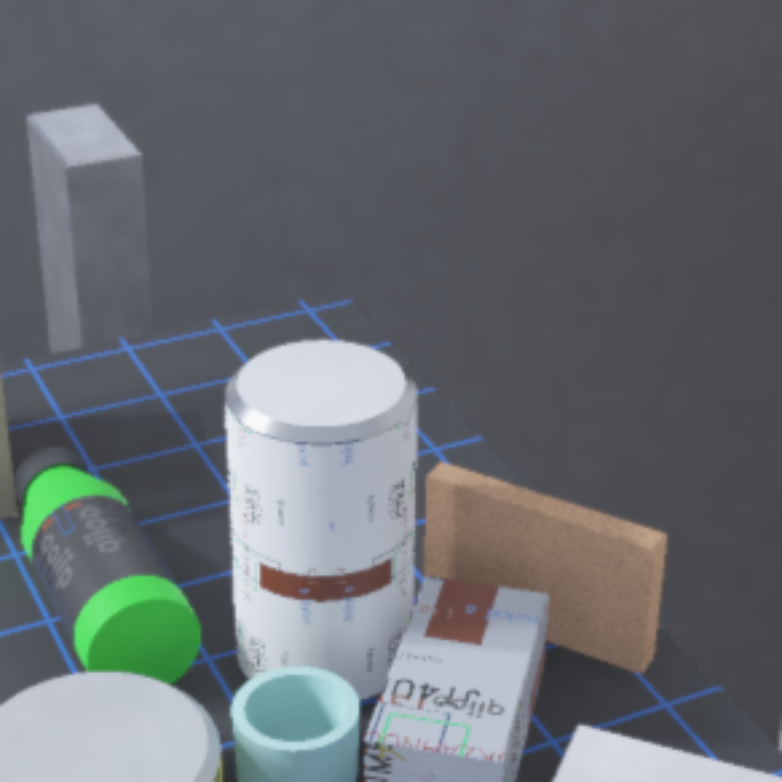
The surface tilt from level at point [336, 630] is 90 deg.
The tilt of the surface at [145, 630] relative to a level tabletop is 90 deg.
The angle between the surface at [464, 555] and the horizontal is 90 deg.
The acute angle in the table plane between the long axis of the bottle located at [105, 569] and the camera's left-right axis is 65 deg.
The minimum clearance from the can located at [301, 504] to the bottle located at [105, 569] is 0.5 inches.
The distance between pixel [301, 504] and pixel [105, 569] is 3.7 inches.
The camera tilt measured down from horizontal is 31 deg.
